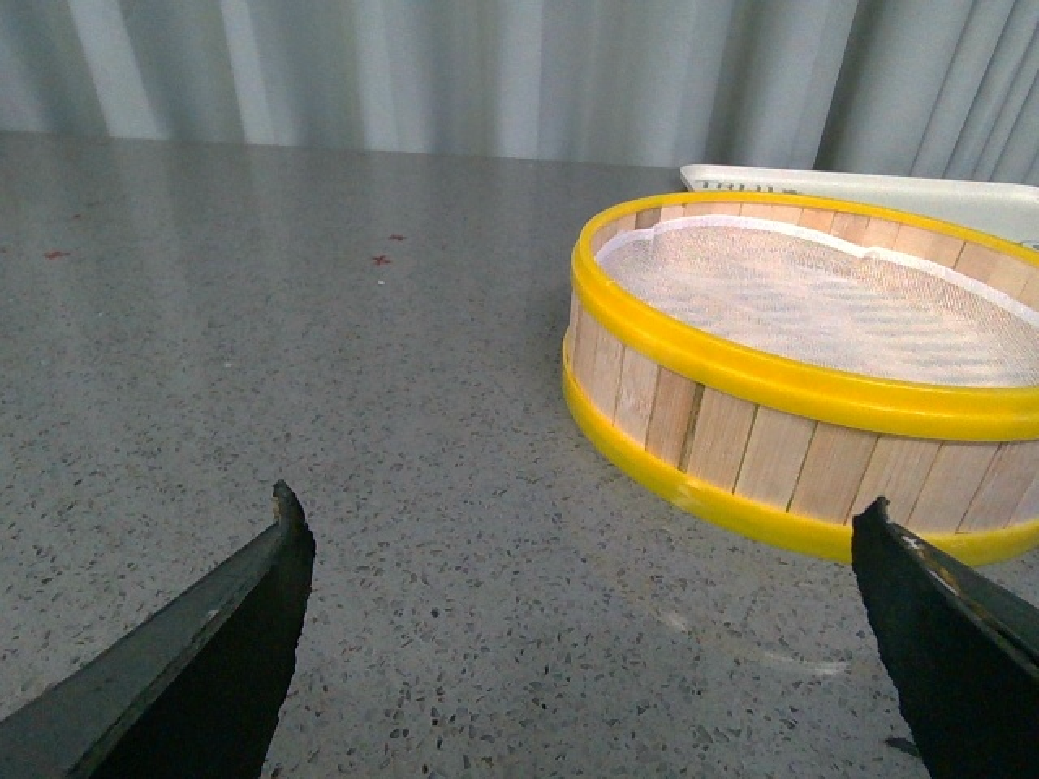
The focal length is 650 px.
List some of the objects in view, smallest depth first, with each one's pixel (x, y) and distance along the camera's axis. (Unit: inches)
round wooden yellow-rimmed container: [760, 445]; 8.2 in
white tray: [1010, 211]; 25.4 in

